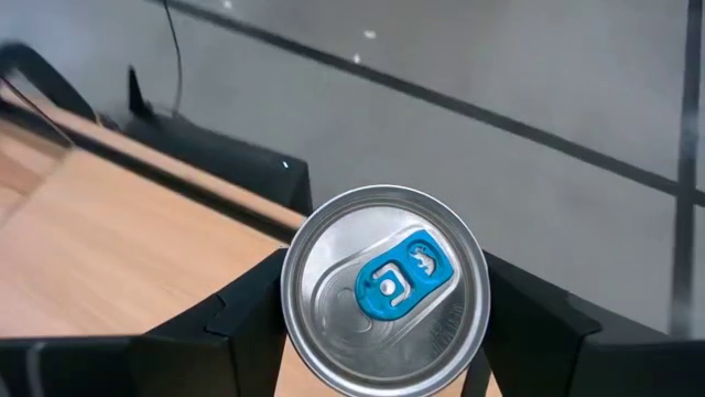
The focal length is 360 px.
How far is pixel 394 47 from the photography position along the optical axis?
1704mm

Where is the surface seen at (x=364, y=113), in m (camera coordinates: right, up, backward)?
(0.059, 0.364, -1.513)

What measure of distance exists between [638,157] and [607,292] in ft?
2.201

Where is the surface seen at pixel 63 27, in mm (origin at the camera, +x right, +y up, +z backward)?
(-1343, 808, -1664)

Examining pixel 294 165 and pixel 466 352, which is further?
pixel 294 165

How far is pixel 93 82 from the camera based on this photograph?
152.7cm

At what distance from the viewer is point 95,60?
1.586 m

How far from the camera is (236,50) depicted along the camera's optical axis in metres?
1.647

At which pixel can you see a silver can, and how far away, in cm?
[383,291], 9.0 cm

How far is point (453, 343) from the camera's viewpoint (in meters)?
0.086

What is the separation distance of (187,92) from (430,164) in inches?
41.84

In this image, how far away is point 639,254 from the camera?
129.2 cm

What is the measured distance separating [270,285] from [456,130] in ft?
4.986

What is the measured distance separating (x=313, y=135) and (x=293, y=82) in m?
0.300

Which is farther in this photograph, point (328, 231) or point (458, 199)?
point (458, 199)

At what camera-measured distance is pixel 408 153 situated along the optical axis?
142.9 cm

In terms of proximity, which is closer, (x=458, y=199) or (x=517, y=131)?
(x=458, y=199)

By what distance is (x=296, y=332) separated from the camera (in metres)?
0.084
